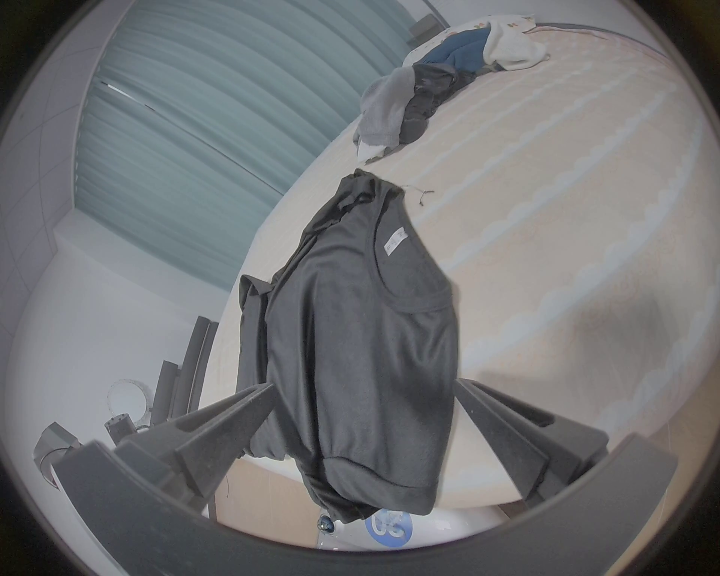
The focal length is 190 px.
How far is the surface at (232, 279) beyond the surface at (488, 222) as seen from the camera? Answer in a sentence.
Depth-wise, the surface at (232, 279) exceeds the surface at (488, 222) by 204.4 centimeters.

What depth does the camera see the surface at (449, 392) at? Answer in a sentence.
Seen from the camera, the surface at (449, 392) lies at a depth of 10.8 centimeters.

Find the depth of the surface at (465, 439). Answer in a sentence.
The picture puts the surface at (465, 439) at a depth of 8.8 centimeters.

Report the point-to-point distance between the surface at (465, 439) and the surface at (488, 222). Answer in a sentence.
Going straight from the surface at (465, 439) to the surface at (488, 222) covers 16.0 centimeters.

From the camera, how far is the surface at (476, 273)? Answer in a sentence.
The depth of the surface at (476, 273) is 13.1 centimeters.

Estimate how far the surface at (195, 232) lies from the surface at (449, 392) in the physical scene. Answer in a sentence.
The segment joining the surface at (449, 392) and the surface at (195, 232) has a length of 238.8 centimeters.

Let me know the depth of the surface at (529, 255). Answer in a sentence.
In this image, the depth of the surface at (529, 255) is roughly 10.6 centimeters.

How far is it from the surface at (232, 279) over to the surface at (529, 255)? Reply in plain English.
Straight-line distance, the surface at (232, 279) to the surface at (529, 255): 270.0 centimeters.

